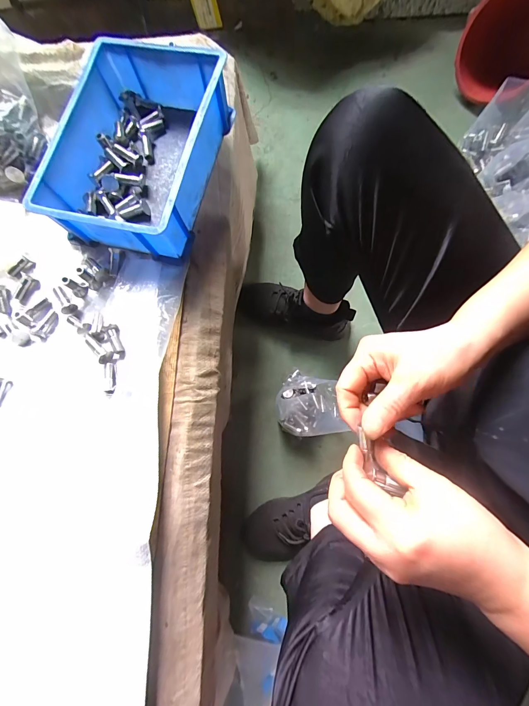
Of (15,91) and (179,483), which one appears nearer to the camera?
(179,483)

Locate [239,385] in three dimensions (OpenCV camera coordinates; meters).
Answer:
(-0.055, 0.071, 0.677)

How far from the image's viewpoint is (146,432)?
345 millimetres

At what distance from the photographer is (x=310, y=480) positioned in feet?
2.08

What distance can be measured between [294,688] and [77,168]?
582 mm

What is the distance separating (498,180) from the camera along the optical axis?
2.096 ft

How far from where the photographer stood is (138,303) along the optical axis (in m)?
0.37

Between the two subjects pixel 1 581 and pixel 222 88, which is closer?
pixel 1 581

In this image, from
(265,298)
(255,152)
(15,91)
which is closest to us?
(15,91)

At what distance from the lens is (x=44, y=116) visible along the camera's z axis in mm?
441

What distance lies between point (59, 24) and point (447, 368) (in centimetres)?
116.2

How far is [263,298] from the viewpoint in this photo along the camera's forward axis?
2.213ft

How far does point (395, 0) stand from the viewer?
2.502 ft

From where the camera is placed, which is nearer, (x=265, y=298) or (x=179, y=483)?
(x=179, y=483)

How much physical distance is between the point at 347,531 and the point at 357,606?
0.522 feet

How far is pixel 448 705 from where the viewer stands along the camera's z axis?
0.787 feet

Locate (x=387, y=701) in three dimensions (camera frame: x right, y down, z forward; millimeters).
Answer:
(96, 270, 241)

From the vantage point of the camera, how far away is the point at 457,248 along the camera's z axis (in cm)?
34.1

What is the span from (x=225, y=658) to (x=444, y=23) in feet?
4.82

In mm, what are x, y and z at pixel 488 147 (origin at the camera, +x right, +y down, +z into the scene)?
(461, -423, 640)

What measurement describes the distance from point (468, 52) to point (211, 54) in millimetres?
884

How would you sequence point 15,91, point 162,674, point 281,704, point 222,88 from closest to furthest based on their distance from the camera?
point 281,704 → point 162,674 → point 222,88 → point 15,91

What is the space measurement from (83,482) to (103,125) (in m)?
0.44
